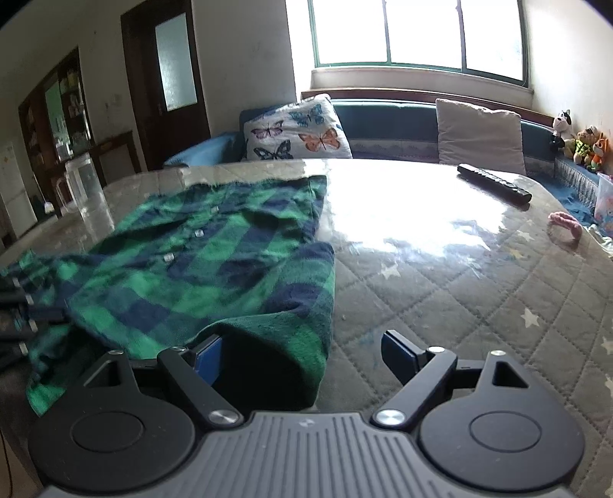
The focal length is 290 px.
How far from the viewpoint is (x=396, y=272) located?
26.4 centimetres

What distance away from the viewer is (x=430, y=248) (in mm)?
289

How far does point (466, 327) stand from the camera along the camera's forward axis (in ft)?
0.649

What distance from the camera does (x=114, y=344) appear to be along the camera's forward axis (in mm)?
184

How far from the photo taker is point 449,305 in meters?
0.220

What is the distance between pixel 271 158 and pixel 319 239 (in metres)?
1.353

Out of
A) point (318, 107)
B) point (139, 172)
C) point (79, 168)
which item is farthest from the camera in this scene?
point (139, 172)

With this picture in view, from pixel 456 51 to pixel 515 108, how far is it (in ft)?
2.484

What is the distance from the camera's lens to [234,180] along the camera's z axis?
1.787 ft

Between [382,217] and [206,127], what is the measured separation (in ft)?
7.391

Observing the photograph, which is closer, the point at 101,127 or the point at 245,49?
the point at 245,49

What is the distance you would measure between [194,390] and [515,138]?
1.948 m

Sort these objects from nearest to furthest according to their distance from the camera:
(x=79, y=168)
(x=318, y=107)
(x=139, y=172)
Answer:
(x=79, y=168)
(x=318, y=107)
(x=139, y=172)

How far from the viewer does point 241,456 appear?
46 millimetres

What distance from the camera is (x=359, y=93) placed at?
1.867 meters

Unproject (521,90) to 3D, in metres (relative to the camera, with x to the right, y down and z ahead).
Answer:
(1.916, -1.555, 1.616)

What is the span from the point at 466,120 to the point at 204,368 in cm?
184.2

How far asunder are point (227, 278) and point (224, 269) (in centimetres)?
2.4

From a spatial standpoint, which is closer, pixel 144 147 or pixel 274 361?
pixel 274 361

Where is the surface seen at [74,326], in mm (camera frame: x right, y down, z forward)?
(-218, 57, 197)

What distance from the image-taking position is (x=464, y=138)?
139.8 centimetres

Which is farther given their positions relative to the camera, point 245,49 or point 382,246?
point 245,49

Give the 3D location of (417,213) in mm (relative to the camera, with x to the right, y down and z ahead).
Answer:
(149, -69, 357)
